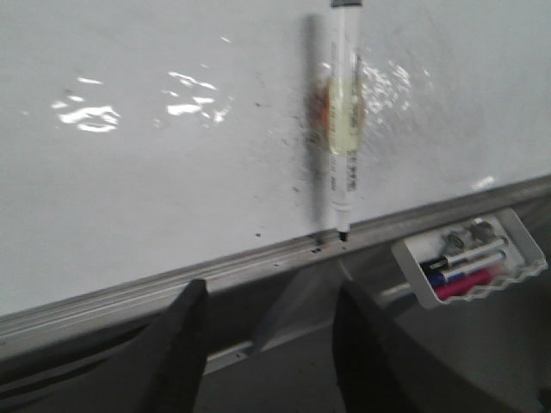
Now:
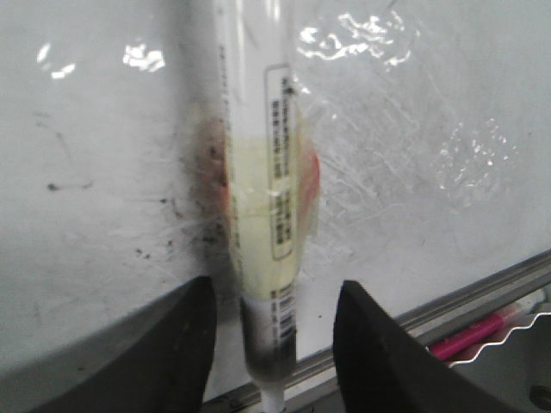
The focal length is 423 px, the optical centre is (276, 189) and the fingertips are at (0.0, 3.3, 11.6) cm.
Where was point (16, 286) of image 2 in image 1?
[239, 147]
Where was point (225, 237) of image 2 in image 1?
[320, 139]
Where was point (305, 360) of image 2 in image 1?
[355, 224]
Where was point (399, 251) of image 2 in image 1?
[406, 166]
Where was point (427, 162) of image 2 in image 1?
[418, 114]
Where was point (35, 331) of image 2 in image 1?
[243, 171]
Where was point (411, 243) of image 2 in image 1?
[412, 162]
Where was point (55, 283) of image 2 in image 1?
[252, 149]
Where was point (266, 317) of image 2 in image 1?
[344, 165]
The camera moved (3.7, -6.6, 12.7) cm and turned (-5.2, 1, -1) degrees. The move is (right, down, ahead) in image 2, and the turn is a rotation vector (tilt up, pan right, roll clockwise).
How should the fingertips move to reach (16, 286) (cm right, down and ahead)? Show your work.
Same point in image 1: (239, 147)
Lens distortion: small
With the camera's turn undone = (239, 147) rotated by (5.2, -1, 1) degrees = (232, 107)
Disparity in x = 232 - 16 = 216 px
Pixels from centre = 232 - 276 = -44 px
Depth = (focal length * move right - pixels from centre * move ahead) / disparity = (423 * 3.7 - (-44) * 12.7) / 216 = (1565.1 - (-558.8)) / 216 = 2123.9 / 216 = 9.8 cm
Right of the camera = (x - centre x) * depth / focal length = (16 - 276) * 9.8 / 423 = -6.0 cm
Down from the camera = (y - centre y) * depth / focal length = (286 - 189) * 9.8 / 423 = 2.2 cm
From the fingertips = (right, down, depth) - fingertips = (-6.0, 2.2, 9.8) - (0.0, 3.3, 11.6) = (-6.0, -1.1, -1.8) cm
Between the fingers? no
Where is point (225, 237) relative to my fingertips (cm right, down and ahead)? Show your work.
Same point in image 1: (320, 139)
Lens distortion: small
With the camera's turn undone = (320, 139) rotated by (5.2, -1, 1) degrees = (314, 100)
Disparity in y = 100 - 237 = -137 px
Pixels from centre = 100 - 189 = -89 px
Depth = (focal length * move down - pixels from centre * move ahead) / disparity = (423 * (-6.6) - (-89) * 12.7) / (-137) = (-2791.8 - (-1130.3)) / (-137) = -1661.5 / (-137) = 12.1 cm
Right of the camera = (x - centre x) * depth / focal length = (225 - 276) * 12.1 / 423 = -1.5 cm
Down from the camera = (y - centre y) * depth / focal length = (237 - 189) * 12.1 / 423 = 1.4 cm
From the fingertips = (right, down, depth) - fingertips = (-1.5, 1.4, 12.1) - (0.0, 3.3, 11.6) = (-1.5, -1.9, 0.5) cm
Between the fingers? maybe
